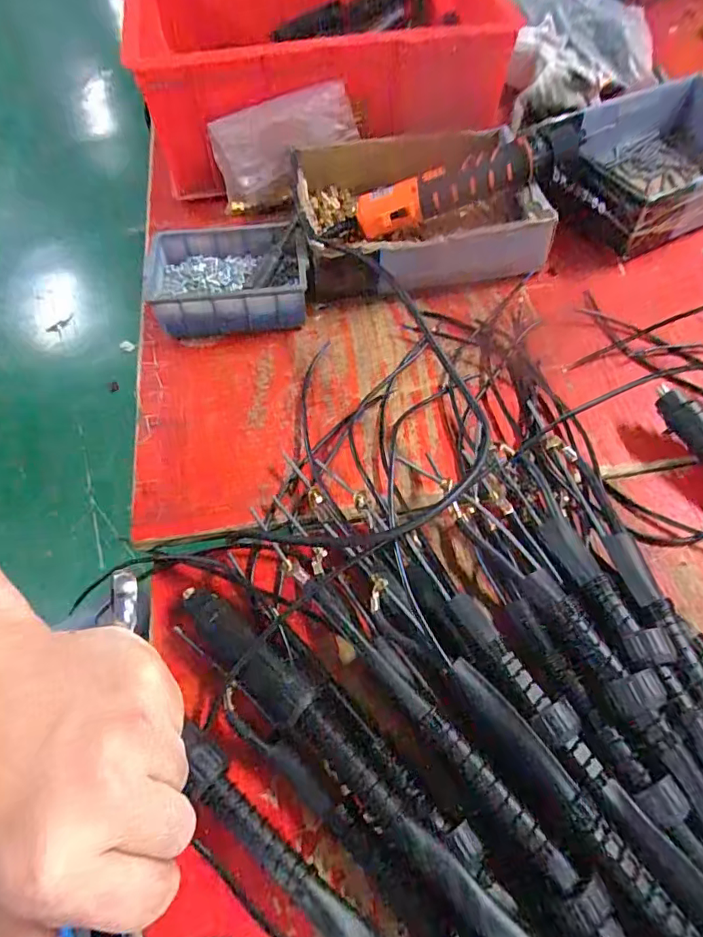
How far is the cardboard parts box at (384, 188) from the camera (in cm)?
55.0
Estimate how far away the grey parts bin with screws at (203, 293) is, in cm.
51.1
